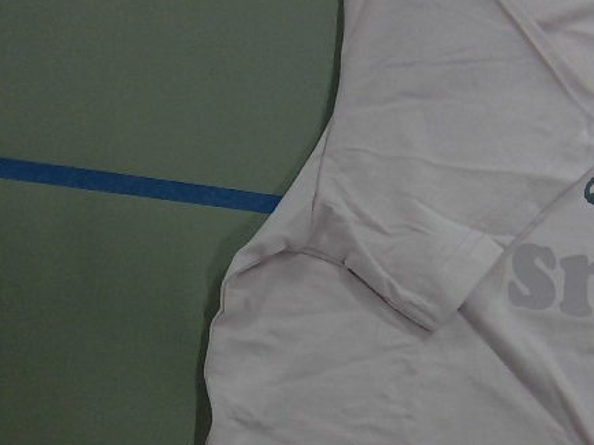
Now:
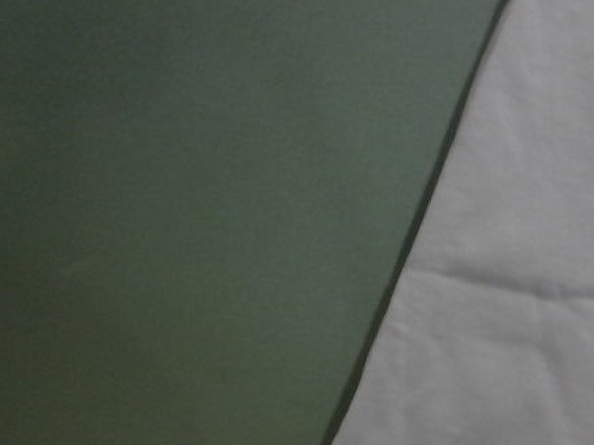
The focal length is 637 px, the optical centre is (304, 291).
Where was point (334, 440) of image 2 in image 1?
out of view
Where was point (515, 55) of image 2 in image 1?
out of view
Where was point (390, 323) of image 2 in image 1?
out of view
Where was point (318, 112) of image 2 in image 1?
out of view
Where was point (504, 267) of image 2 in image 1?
out of view
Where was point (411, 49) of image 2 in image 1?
out of view
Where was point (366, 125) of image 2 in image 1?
out of view
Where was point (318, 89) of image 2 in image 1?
out of view
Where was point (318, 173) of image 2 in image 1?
out of view
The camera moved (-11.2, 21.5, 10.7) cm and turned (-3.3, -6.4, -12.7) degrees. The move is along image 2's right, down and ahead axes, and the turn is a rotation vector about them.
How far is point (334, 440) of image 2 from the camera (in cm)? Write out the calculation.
Match in image 1: out of view, so can't triangulate
Estimated depth ≈ 15.8 cm
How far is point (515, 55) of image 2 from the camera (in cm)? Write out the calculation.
Match in image 1: out of view, so can't triangulate
Estimated depth ≈ 17.4 cm
